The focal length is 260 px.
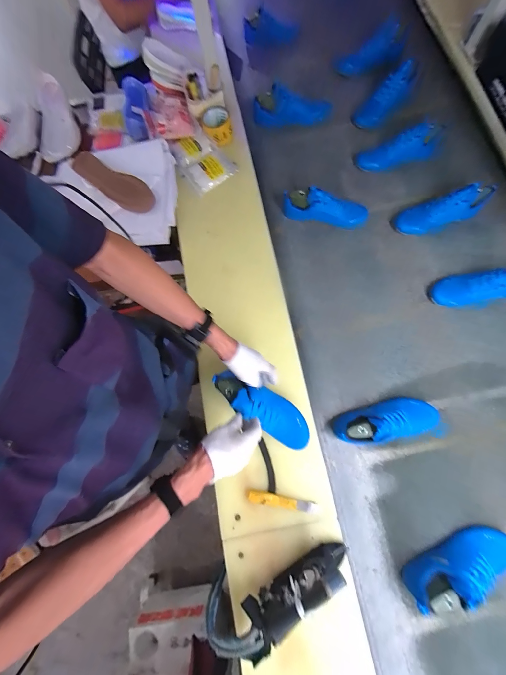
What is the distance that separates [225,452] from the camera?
1.421ft

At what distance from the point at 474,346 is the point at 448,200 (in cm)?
41.5

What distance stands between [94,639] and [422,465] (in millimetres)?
1690

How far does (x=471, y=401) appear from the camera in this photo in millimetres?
686

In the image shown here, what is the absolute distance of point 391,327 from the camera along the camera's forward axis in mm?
733

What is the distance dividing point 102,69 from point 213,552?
2379mm

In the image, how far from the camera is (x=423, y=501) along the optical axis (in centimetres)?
63.9

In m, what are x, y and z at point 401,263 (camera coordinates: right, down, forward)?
(0.441, -0.220, 0.775)

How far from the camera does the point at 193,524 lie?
1288 mm

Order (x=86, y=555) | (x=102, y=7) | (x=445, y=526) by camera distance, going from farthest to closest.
(x=102, y=7) > (x=445, y=526) > (x=86, y=555)

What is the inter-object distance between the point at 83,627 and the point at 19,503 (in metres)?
1.74

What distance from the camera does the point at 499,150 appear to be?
0.82m

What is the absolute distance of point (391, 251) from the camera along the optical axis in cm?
78.8

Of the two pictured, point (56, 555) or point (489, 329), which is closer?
point (56, 555)

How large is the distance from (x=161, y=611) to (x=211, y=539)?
0.966 feet

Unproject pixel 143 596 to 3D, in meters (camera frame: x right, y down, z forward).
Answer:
(-0.484, 1.147, 1.159)

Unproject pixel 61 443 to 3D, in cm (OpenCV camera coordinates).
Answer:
(-17.1, 9.5, 23.3)

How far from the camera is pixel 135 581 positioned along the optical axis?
1315 millimetres

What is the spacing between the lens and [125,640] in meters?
1.20

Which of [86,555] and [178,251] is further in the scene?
[178,251]

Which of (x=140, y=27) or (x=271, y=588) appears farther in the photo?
(x=140, y=27)

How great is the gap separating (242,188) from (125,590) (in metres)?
1.88

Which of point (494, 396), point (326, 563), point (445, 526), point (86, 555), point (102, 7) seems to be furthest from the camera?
point (102, 7)
